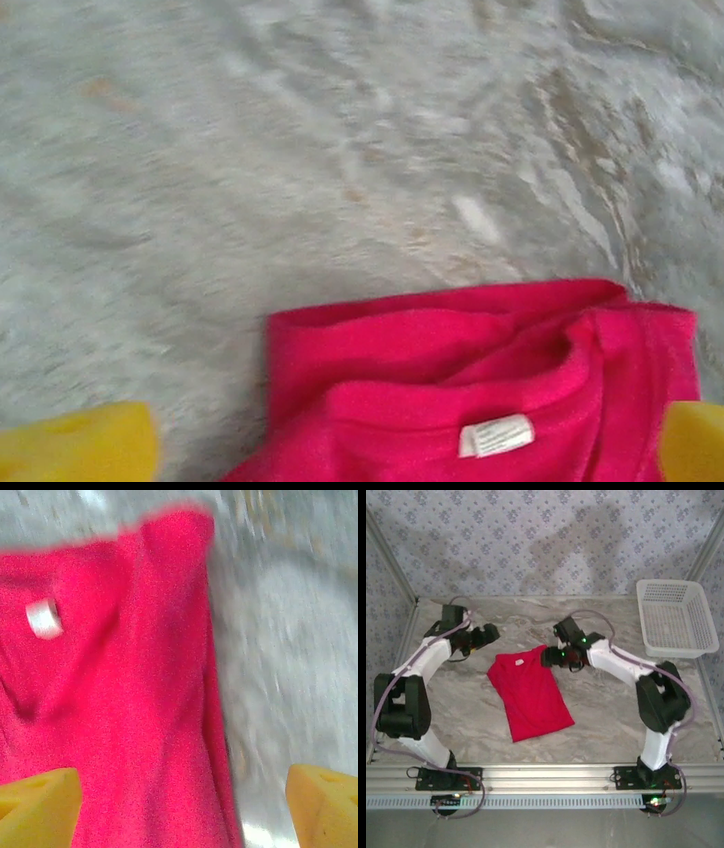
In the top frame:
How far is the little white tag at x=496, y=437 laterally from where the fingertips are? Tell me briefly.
About 3.6 cm right, I think.

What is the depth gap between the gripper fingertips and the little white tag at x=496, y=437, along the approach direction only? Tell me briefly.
Roughly 9.0 cm ahead of the tips.

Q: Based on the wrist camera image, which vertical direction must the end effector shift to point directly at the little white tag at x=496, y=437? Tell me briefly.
Move the hand down.

